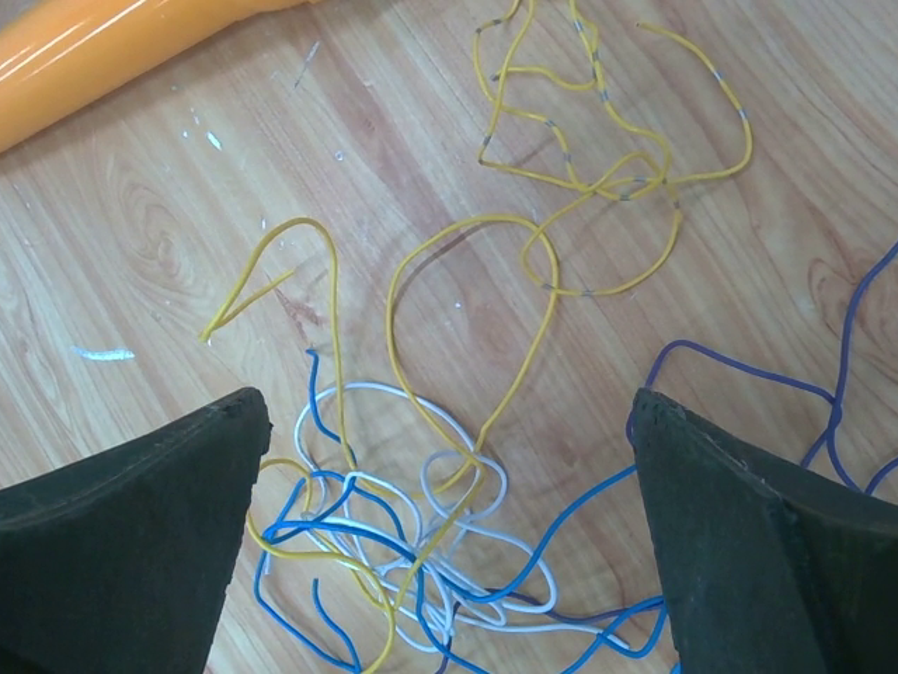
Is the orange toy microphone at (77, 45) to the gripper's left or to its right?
Left
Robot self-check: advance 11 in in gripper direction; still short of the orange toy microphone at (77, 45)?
No
